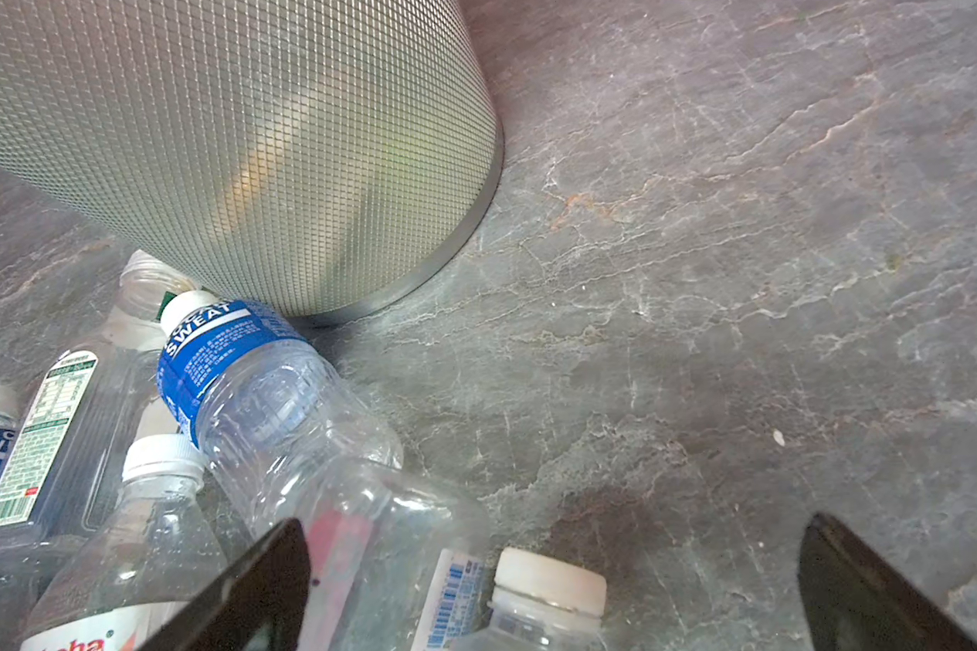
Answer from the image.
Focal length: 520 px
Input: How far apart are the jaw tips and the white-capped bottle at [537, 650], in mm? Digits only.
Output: 101
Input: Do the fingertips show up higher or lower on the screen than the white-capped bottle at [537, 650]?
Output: higher
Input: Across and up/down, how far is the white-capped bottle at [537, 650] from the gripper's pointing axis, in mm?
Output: 2 left / 95 down
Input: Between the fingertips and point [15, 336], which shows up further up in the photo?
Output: point [15, 336]
